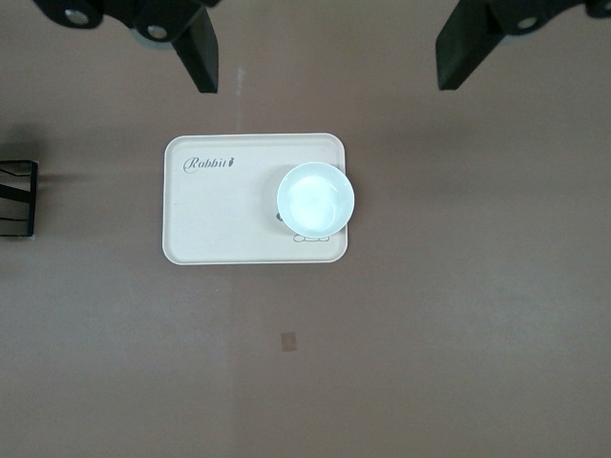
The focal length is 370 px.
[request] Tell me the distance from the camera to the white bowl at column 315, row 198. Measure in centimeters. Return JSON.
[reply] {"answer_cm": 60.9}
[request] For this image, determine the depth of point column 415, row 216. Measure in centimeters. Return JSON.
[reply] {"answer_cm": 62.4}
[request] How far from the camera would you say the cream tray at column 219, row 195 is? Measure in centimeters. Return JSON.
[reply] {"answer_cm": 62.6}
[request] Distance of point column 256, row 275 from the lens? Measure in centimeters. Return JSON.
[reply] {"answer_cm": 61.3}
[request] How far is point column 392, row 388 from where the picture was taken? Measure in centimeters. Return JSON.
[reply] {"answer_cm": 59.2}
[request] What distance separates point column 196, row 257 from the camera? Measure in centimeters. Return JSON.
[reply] {"answer_cm": 61.4}
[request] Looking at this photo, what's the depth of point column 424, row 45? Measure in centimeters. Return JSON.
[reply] {"answer_cm": 66.0}
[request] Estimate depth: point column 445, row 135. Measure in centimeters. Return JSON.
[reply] {"answer_cm": 64.1}
